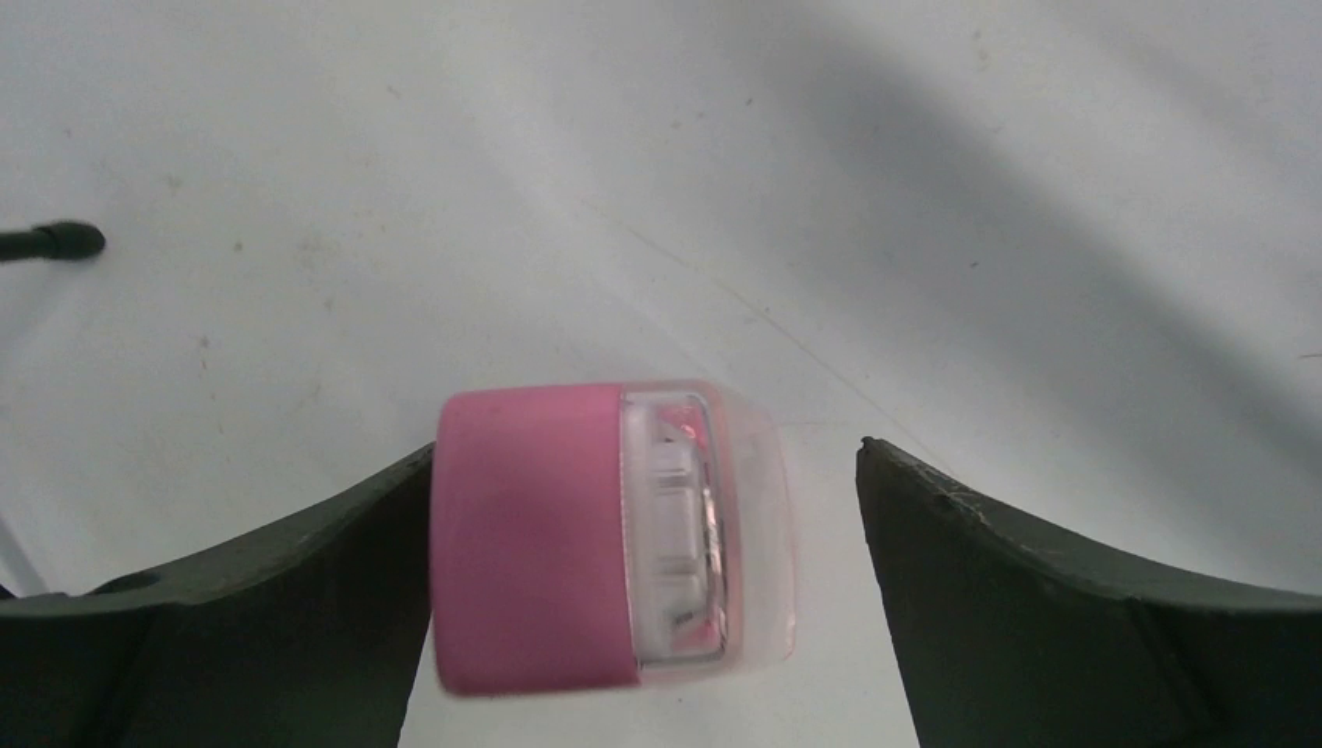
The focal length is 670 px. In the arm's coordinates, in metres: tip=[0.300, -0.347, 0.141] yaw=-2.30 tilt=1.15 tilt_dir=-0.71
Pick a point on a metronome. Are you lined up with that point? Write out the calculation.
Metronome: pixel (608, 539)
Going straight down, the gripper lands at: (658, 460)
Gap right in the picture ≈ -0.003 m
Gap up in the picture ≈ -0.020 m
Picture right, in the arm's axes = (cos(yaw), sin(yaw)) = (cos(-2.30), sin(-2.30)) = (-0.666, -0.746)
Picture up, in the arm's axes = (-sin(yaw), cos(yaw)) = (0.746, -0.666)
Move = gap right · picture right + gap up · picture up = -0.003 · (-0.666, -0.746) + (-0.020) · (0.746, -0.666) = (-0.013, 0.016) m
Target = tip + move = (0.300, -0.347) + (-0.013, 0.016) = (0.287, -0.331) m
Length of the move = √((-0.013)² + 0.016²) = 0.021 m
Lined up (within 0.02 m)? 0.021 ≥ 0.02, so no
